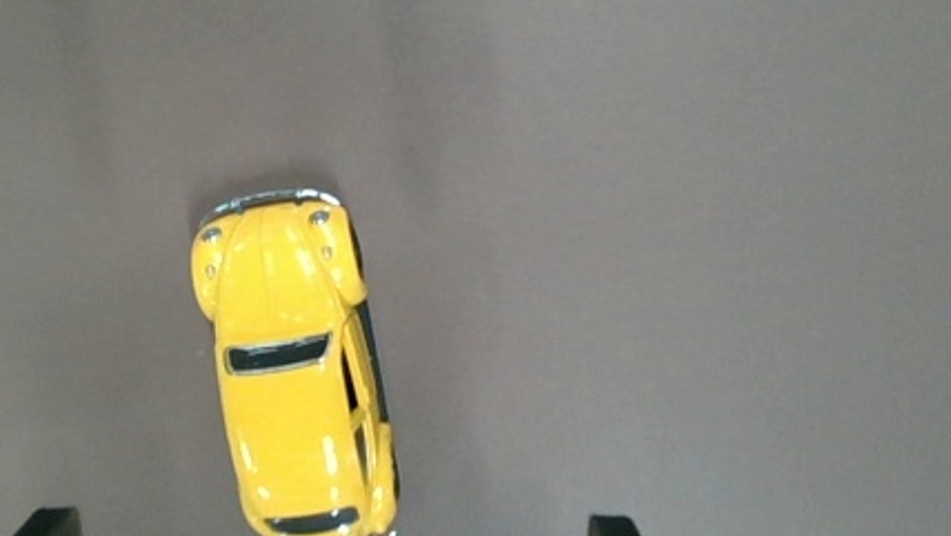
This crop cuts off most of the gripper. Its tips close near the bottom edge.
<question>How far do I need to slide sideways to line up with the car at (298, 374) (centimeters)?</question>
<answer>left 1.5</answer>
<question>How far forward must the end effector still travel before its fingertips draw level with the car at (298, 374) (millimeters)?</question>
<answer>67</answer>
